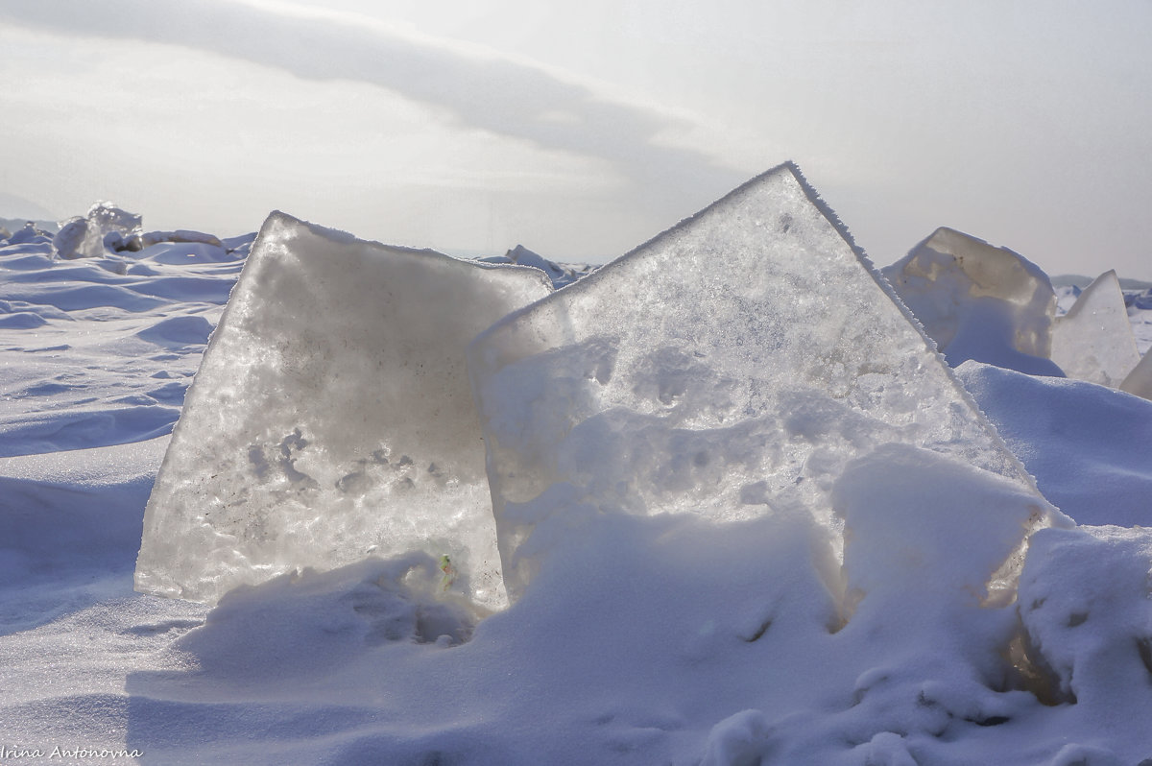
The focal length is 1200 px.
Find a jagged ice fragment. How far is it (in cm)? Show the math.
Position in the image: (712, 381)
Opposite edges: (486, 427), (920, 335)
Span in the image = √((920 - 486)² + (427 - 335)²) = 444 px
Physical span ≈ 75.0 cm
Depth = focal length × physical span / span in the image = 1200 × 75.0 / 444 = 202.7 cm
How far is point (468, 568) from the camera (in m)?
2.213
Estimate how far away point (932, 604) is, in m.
1.738
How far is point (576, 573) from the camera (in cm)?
193.3
